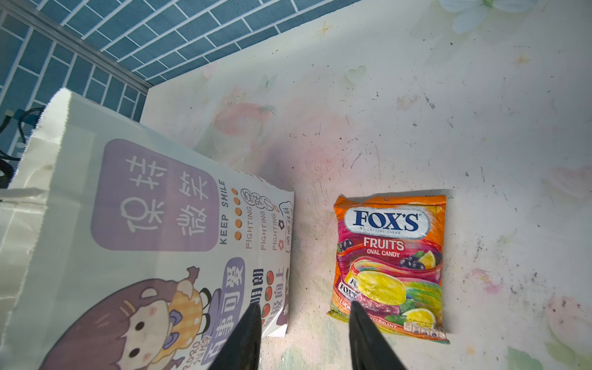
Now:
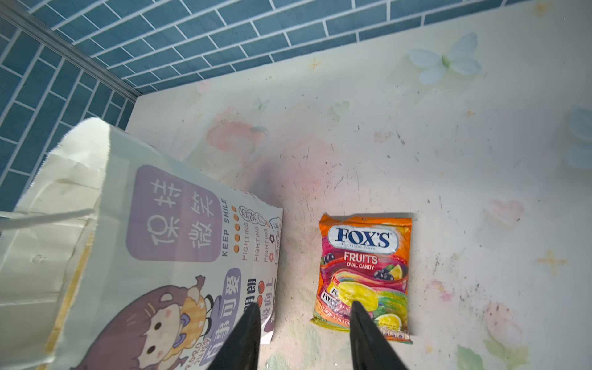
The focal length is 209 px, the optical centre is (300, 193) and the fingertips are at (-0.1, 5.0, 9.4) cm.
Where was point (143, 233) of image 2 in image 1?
[116, 219]
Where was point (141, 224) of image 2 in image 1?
[113, 207]
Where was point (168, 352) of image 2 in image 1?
[157, 354]
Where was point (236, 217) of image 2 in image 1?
[238, 201]
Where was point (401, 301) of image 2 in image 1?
[434, 293]
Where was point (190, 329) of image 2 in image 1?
[184, 328]
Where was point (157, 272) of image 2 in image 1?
[136, 264]
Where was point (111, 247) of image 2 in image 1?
[69, 235]
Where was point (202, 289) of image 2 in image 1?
[196, 282]
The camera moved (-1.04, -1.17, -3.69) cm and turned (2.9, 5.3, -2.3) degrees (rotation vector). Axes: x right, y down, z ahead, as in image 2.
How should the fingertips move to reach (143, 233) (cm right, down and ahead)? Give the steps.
Same point in image 1: (116, 219)
Lens distortion: small
Without the rotation = (116, 219) rotated by (-2.9, -5.3, 2.3) degrees = (76, 224)
Disparity in x = 76 − 143 = -67 px
Pixels from centre = 76 − 300 = -224 px
Depth = (focal length × move right − pixels from centre × move ahead) / disparity = (209 × (-1.04) − (-224) × (-3.69)) / (-67) = (-217.36 − 826.56) / (-67) = -1043.92 / (-67) = 15.6 cm
Right of the camera ≈ -11.8 cm
Down from the camera ≈ 2.8 cm
From the fingertips = (right, down, depth) − fingertips = (-11.8, 2.8, 15.6) − (-0.1, 5.0, 9.4) = (-11.7, -2.2, 6.2) cm
Is that point where the fingertips would close? no
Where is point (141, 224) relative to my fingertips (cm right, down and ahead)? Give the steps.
Same point in image 1: (113, 207)
Lens distortion: small
Without the rotation = (113, 207) rotated by (-2.9, -5.3, 2.3) degrees = (73, 211)
Disparity in x = 73 − 141 = -68 px
Pixels from centre = 73 − 300 = -227 px
Depth = (focal length × move right − pixels from centre × move ahead) / disparity = (209 × (-1.04) − (-227) × (-3.69)) / (-68) = (-217.36 − 837.63) / (-68) = -1054.99 / (-68) = 15.5 cm
Right of the camera = (x − centre x) × depth / focal length = (141 − 300) × 15.5 / 209 = -11.8 cm
Down from the camera = (y − centre y) × depth / focal length = (224 − 193) × 15.5 / 209 = 2.3 cm
From the fingertips = (right, down, depth) − fingertips = (-11.8, 2.3, 15.5) − (-0.1, 5.0, 9.4) = (-11.7, -2.7, 6.1) cm
Is that point where the fingertips would close? no
